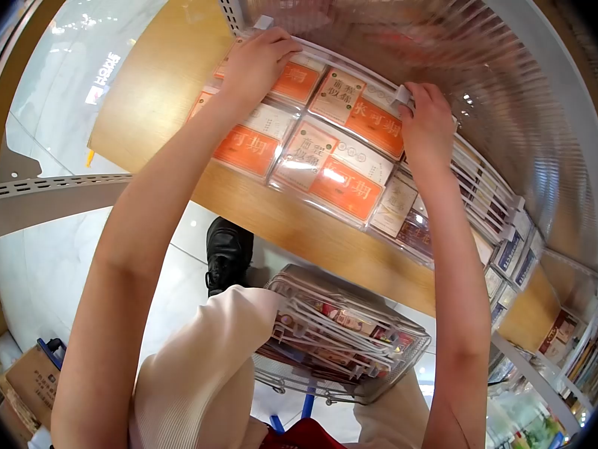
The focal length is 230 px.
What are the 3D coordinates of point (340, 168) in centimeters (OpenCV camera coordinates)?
(5.4, -7.3, 29.4)

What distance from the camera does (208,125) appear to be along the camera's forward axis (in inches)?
8.24

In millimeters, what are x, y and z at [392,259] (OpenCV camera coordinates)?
(180, 68, 416)

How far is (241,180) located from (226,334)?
0.814 ft

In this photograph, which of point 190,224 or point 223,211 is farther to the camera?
point 190,224

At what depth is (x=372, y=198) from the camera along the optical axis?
1.000ft

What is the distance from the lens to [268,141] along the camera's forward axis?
0.285 m

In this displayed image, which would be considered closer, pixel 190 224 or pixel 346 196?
pixel 346 196

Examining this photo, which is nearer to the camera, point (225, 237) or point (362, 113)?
point (362, 113)

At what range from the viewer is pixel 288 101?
0.901 ft

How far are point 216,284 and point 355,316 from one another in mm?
280

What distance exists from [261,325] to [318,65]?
38.1 centimetres

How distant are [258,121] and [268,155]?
4.9cm

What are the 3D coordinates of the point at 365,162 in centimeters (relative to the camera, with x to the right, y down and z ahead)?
(8.9, -8.3, 29.2)

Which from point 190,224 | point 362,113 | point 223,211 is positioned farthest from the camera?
point 190,224

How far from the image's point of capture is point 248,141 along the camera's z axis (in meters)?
0.284

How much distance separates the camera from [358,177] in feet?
0.973

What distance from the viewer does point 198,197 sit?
1.262 ft

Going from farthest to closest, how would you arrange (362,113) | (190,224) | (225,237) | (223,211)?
(190,224) > (225,237) > (223,211) > (362,113)

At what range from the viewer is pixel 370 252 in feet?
1.360

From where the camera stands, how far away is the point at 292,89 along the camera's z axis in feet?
0.888

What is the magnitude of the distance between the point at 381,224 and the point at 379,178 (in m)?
0.067

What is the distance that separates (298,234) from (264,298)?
0.420 feet
